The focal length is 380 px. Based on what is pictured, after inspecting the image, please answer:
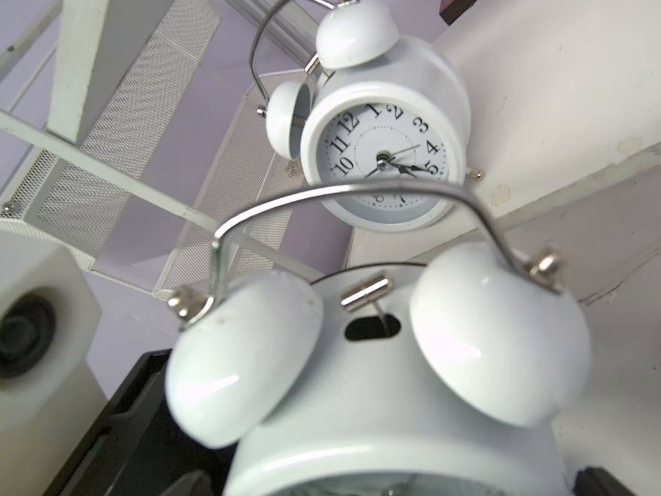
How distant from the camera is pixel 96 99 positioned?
7.45 inches

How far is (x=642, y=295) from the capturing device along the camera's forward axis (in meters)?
0.24

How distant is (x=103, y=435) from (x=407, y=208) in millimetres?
161

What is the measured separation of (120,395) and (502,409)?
0.14 metres

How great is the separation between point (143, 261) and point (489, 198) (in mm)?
491

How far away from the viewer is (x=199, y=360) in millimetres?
77

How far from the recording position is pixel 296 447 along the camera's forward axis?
0.07 m

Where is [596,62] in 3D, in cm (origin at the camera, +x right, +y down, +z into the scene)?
(12.3, -7.9, 16.2)

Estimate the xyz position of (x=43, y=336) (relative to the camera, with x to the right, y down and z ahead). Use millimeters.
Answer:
(-69, 21, 104)

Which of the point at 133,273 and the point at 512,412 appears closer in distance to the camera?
the point at 512,412

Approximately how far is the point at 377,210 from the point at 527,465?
0.533 feet

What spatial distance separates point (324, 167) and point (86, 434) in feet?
0.46

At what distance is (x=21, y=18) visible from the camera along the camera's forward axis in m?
0.53

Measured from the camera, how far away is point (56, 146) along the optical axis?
0.635 feet

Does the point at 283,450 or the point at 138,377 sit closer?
the point at 283,450

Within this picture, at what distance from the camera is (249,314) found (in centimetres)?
7.8

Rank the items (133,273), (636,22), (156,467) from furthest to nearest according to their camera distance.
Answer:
(133,273) → (636,22) → (156,467)

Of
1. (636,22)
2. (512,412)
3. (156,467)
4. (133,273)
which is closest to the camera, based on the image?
(512,412)

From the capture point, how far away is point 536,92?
18.9cm

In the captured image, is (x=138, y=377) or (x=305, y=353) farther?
(x=138, y=377)

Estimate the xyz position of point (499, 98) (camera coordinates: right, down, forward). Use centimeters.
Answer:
(9.9, -8.0, 21.2)

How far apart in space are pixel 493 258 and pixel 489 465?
1.43 inches

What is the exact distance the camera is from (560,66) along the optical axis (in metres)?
0.18
